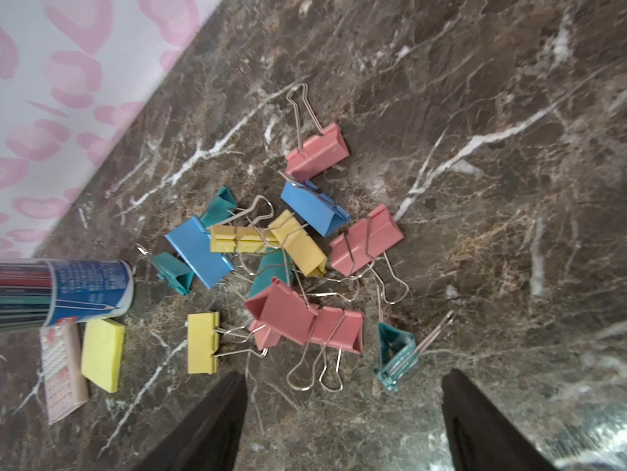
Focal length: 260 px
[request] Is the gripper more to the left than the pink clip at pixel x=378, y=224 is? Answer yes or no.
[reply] Yes
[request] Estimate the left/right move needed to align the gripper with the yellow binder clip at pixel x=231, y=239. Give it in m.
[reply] Left 0.083 metres
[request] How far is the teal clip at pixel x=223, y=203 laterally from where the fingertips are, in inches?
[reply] Left 4.3 inches
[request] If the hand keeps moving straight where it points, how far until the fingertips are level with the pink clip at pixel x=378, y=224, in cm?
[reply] 10.1 centimetres
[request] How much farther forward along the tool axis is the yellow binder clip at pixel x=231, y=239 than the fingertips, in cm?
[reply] 11.4 centimetres
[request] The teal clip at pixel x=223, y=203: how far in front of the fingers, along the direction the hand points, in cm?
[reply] 16.8 centimetres
